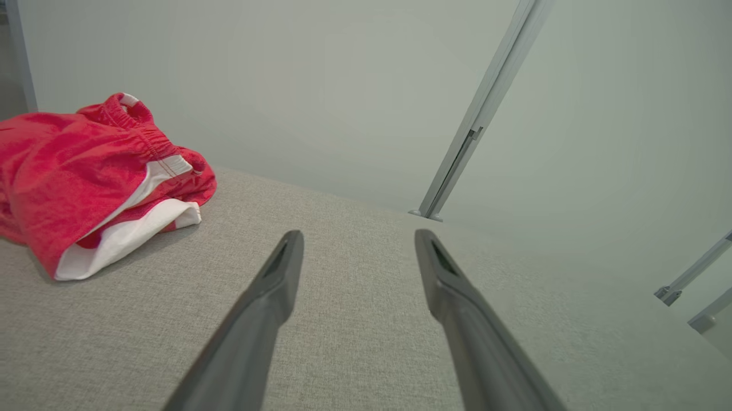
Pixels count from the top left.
I'd like the distance from the camera to the surface at column 444, row 29. (Unit: millimetres) No need to be exact.
Answer:
567 mm
Camera-to-surface at column 402, row 228 range? (Unit: millimetres) No need to be exact.
Answer:
417 mm
the depth at the surface at column 179, row 52? (Unit: millimetres) No need to be exact.
Answer:
565 mm
Camera distance of the surface at column 628, row 304? (Unit: millimetres) No need to be exact.
Answer:
449 mm
